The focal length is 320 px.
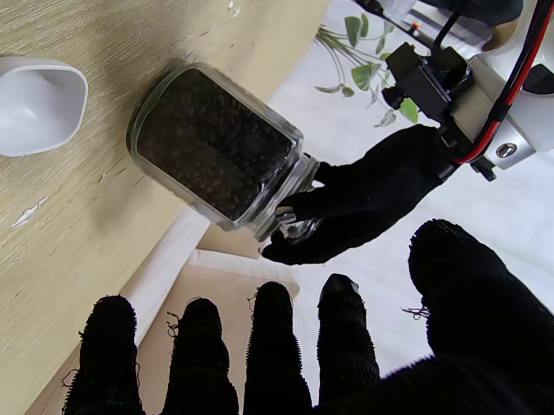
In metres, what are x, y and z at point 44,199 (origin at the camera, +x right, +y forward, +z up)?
(-0.158, 0.209, 0.005)

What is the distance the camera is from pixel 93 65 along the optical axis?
7.07 inches

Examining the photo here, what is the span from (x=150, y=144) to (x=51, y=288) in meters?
0.17

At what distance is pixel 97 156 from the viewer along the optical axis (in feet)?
0.78

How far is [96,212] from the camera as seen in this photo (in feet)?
0.95

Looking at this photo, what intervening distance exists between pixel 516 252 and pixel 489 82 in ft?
2.46

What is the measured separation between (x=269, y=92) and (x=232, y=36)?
0.44 m

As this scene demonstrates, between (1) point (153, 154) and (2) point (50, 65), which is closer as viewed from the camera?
(2) point (50, 65)

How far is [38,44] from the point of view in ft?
0.46

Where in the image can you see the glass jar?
(216, 143)

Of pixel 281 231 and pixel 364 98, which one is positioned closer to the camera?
pixel 281 231

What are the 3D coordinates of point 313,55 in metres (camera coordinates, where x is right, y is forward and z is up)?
(0.109, 0.964, 0.466)

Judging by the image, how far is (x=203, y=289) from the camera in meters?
0.57

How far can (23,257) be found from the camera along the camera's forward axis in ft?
0.74

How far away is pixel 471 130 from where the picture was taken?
21.6 centimetres

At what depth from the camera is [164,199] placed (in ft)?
1.51

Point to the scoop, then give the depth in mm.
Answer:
(19, 106), 134 mm

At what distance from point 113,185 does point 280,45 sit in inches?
16.76
